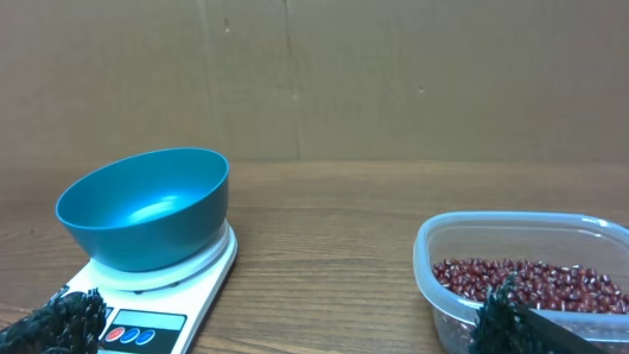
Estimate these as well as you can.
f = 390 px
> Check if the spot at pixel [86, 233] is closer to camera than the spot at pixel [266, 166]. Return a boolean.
True
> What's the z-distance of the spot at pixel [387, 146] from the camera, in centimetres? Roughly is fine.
Roughly 61 cm
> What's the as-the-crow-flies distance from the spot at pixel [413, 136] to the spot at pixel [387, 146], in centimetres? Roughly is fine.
Roughly 4 cm
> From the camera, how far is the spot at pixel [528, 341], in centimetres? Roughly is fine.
Roughly 8 cm
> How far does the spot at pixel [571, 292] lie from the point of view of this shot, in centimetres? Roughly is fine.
Roughly 29 cm
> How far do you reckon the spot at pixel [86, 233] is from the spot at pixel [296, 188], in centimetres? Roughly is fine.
Roughly 30 cm
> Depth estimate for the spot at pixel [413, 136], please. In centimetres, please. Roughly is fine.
Roughly 60 cm
